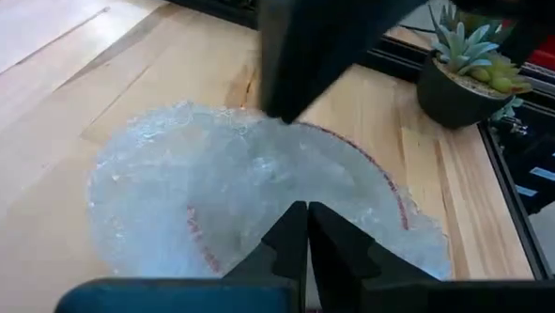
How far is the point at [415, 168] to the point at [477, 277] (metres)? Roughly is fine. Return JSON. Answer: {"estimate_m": 0.11}
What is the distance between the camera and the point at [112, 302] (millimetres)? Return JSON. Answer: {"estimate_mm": 35}
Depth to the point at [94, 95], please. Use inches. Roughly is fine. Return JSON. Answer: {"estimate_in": 10}
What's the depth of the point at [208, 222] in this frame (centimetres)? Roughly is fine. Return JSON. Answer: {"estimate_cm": 12}
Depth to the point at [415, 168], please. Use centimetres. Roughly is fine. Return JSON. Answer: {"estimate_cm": 30}
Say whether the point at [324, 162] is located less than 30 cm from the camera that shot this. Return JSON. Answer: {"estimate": true}
